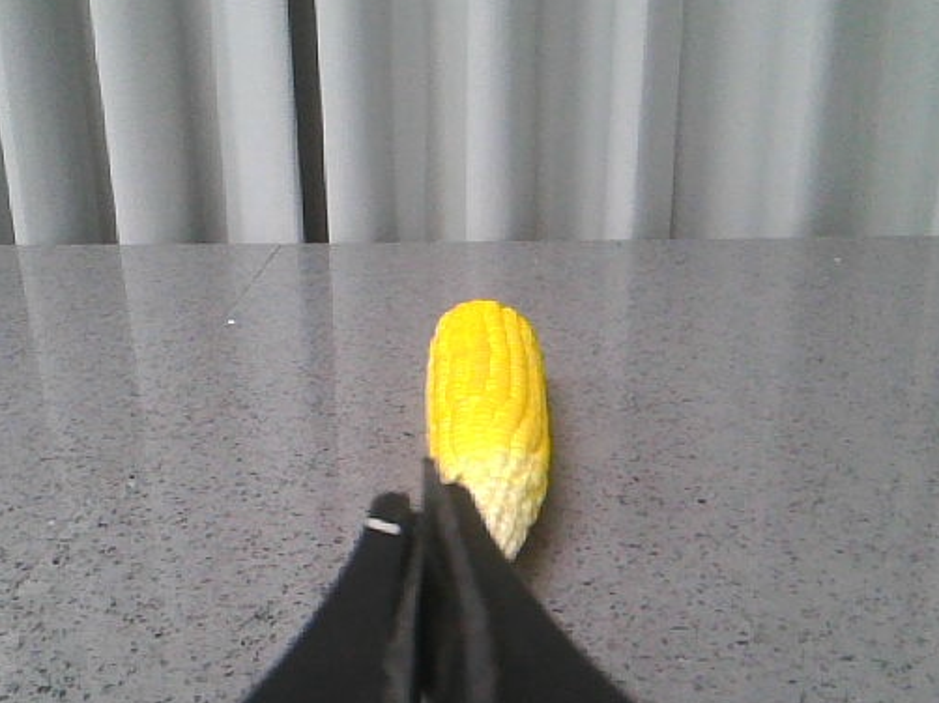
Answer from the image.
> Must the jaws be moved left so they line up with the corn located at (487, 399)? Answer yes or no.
No
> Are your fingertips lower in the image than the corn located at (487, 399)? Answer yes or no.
Yes
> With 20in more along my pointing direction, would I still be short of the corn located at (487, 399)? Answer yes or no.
No
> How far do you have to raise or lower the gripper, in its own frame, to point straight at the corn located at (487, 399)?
Down: 3.0in
